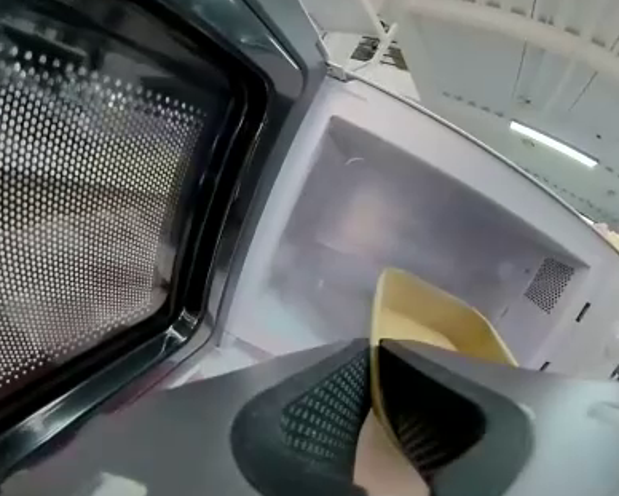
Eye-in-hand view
How far is it from pixel (283, 335) over to pixel (532, 115)?
[A] 387.8 cm
[B] 251.4 cm
Answer: [A] 387.8 cm
Does pixel (174, 334) appear closer to the camera than pixel (217, 332) in this picture?
[A] No
[B] Yes
Answer: [B] Yes
Find the distance between pixel (567, 126) and the camera.
[A] 71.8 cm
[B] 109.9 cm
[C] 168.4 cm
[D] 46.9 cm
Answer: [C] 168.4 cm
